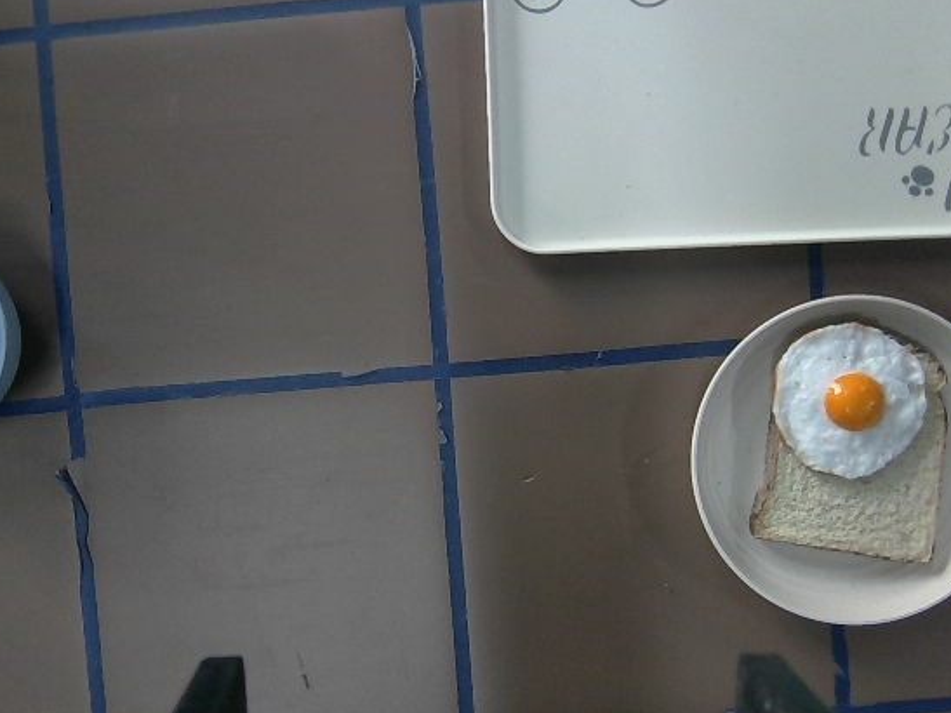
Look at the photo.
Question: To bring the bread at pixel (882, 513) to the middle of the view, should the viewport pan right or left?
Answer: right

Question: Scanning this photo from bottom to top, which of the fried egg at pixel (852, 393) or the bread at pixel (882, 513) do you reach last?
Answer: the fried egg

